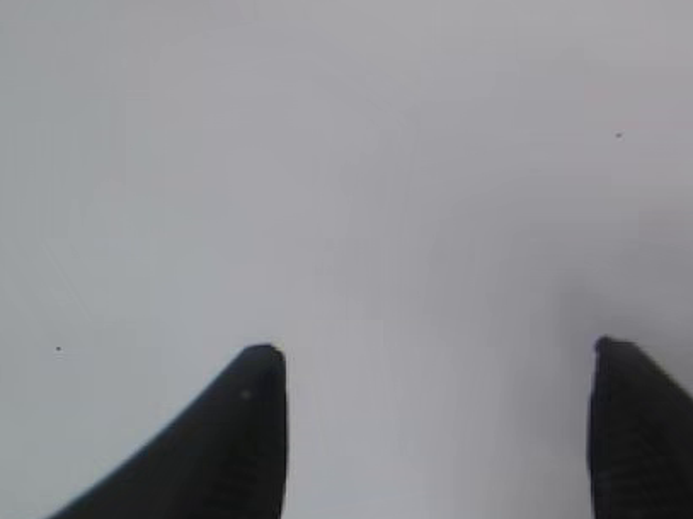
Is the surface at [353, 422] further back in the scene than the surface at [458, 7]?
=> yes
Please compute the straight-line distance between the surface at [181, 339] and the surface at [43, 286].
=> 2.5 inches
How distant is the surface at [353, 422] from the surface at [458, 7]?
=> 6.7 inches
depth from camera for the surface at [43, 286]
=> 14.6 inches
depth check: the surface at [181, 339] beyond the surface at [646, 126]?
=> yes
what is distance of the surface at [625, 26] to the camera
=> 11.4 inches
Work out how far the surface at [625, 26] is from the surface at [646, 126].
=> 1.5 inches
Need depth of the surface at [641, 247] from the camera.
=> 12.1 inches
